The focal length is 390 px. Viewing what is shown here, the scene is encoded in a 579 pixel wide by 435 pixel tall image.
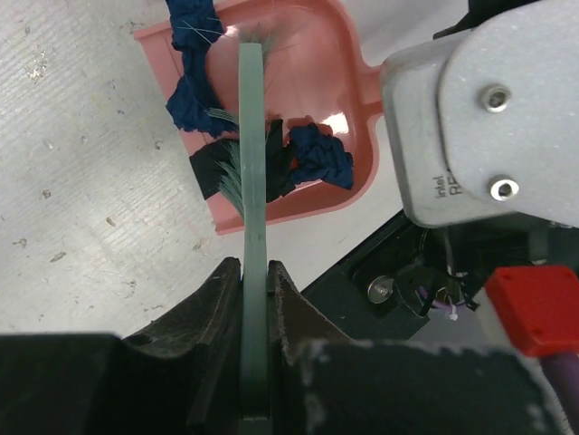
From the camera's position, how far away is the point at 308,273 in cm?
35.0

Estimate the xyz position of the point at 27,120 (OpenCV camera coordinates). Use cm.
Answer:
(-15.9, -5.8, 22.8)

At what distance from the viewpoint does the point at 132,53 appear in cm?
24.0

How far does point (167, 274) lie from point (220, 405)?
242 mm

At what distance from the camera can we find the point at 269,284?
0.110m

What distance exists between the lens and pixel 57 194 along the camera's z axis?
9.72 inches

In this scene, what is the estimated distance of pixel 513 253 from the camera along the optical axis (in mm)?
95

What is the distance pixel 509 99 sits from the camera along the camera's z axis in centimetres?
7.9

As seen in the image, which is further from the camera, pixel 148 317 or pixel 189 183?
pixel 148 317

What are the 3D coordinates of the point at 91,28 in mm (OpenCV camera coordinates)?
(-118, -112, 227)

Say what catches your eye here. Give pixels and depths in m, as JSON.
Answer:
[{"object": "green brush", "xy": [251, 136], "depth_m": 0.121}]

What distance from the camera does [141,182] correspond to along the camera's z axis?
267mm

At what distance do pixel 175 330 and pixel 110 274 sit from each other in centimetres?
22.8

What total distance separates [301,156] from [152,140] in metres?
0.102

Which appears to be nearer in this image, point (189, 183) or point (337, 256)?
point (189, 183)

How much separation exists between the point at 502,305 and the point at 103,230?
252 mm

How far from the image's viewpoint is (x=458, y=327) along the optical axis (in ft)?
1.494

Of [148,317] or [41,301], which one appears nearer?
[41,301]
